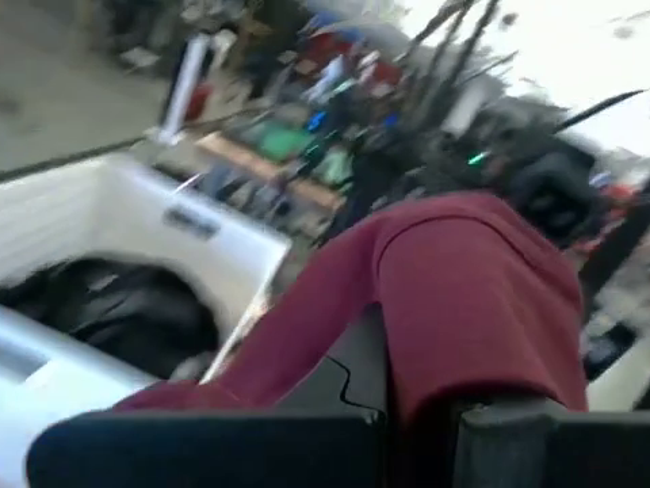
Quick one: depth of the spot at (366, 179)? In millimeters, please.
627
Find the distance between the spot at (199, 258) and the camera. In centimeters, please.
69.0
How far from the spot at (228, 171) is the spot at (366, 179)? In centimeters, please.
118.1
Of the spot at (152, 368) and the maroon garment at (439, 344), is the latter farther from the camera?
no
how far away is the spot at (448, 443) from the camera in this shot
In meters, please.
0.064
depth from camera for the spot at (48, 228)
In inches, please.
23.0
